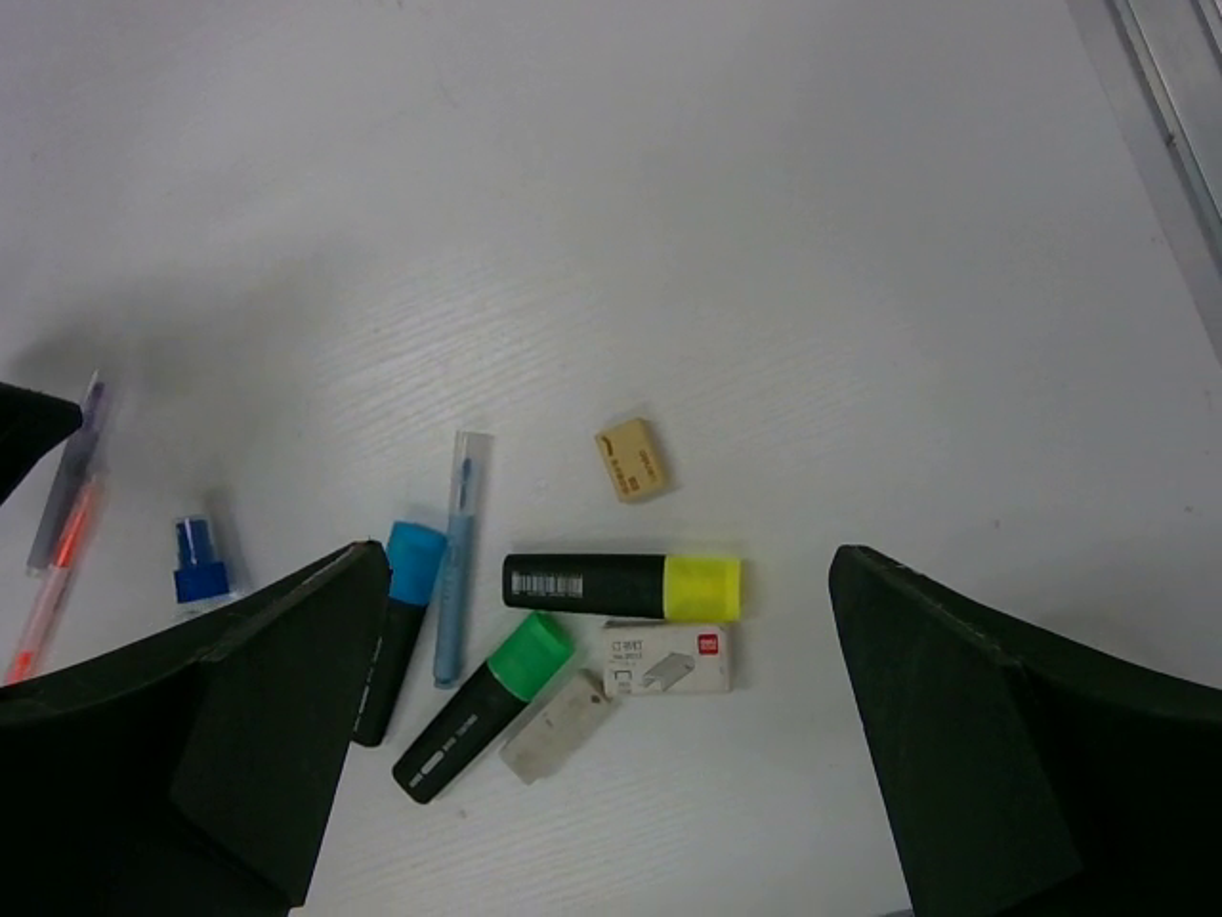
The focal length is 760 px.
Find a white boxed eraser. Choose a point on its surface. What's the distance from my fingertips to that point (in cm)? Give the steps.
Where the fingertips would meet: at (604, 560), depth: about 14.9 cm
White boxed eraser: at (646, 658), depth: about 31.9 cm
Forward = object depth - fingertip depth = 31.9 - 14.9 = 17.0 cm
Right of the fingertips: about 1.8 cm
Down from the fingertips: about 6.5 cm
Total distance = sqrt(forward^2 + right^2 + down^2) = sqrt(17.0^2 + 1.8^2 + 6.5^2) = 18.3 cm
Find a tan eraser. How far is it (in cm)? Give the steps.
Position in the image: (631, 449)
Opposite edges: (619, 426), (647, 497)
Size in pixels = sqrt((647 - 619)^2 + (497 - 426)^2) = 76 px
True size: about 3.3 cm
Distance = focal length * true size / size in pixels = 760 * 3.3 / 76 = 33.0 cm
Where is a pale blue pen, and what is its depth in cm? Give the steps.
Position in the image: (472, 447)
Opposite edges: (443, 688), (474, 434)
Size in pixels = sqrt((474 - 443)^2 + (688 - 434)^2) = 256 px
True size: about 11.7 cm
Distance = focal length * true size / size in pixels = 760 * 11.7 / 256 = 34.7 cm
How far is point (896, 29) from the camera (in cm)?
31.8
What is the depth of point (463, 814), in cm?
34.8
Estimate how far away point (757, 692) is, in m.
0.33
